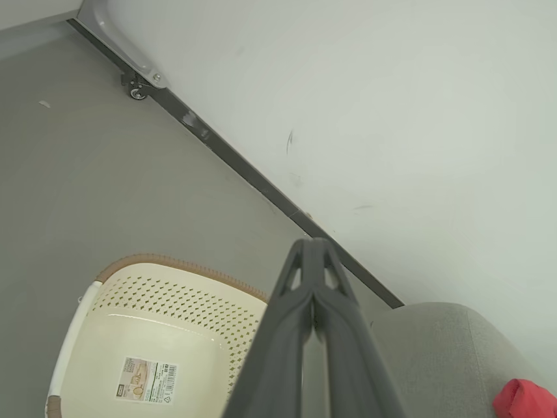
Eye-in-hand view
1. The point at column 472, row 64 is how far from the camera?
I'd estimate 22.8 inches.
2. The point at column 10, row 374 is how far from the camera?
I'd estimate 15.5 inches.
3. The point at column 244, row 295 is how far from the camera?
I'd estimate 19.4 inches.
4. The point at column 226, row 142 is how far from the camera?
I'd estimate 32.4 inches.
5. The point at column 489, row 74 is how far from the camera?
I'd estimate 22.8 inches.
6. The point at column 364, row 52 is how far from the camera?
I'd estimate 24.5 inches.
